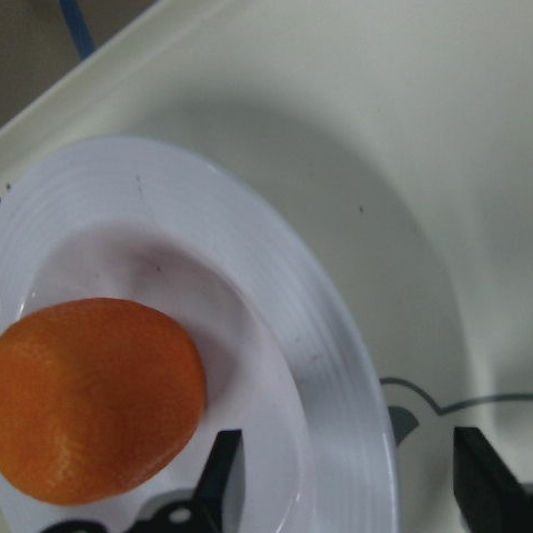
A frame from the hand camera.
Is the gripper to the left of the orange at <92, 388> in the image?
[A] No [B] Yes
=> A
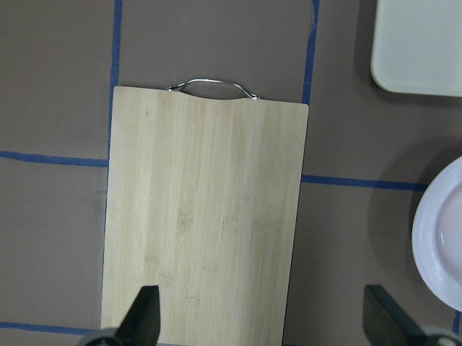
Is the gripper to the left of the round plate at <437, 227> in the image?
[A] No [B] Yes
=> B
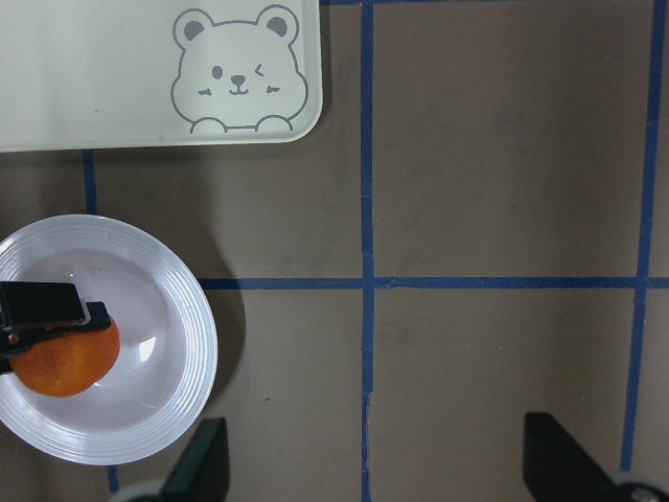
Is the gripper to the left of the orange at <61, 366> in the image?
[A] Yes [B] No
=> B
